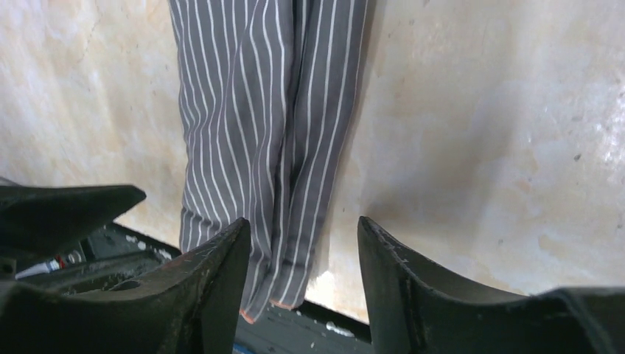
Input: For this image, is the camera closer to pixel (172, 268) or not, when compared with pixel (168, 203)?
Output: Yes.
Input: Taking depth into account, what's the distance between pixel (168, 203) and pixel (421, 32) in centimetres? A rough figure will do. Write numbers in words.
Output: Twenty centimetres.
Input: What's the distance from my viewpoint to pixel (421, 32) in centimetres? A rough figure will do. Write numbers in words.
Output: Eleven centimetres.
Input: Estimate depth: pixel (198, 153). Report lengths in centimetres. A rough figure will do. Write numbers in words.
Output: Seventeen centimetres.
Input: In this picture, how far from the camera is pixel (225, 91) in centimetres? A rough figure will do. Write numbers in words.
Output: Fourteen centimetres.
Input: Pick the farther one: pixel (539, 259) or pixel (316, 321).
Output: Pixel (316, 321).
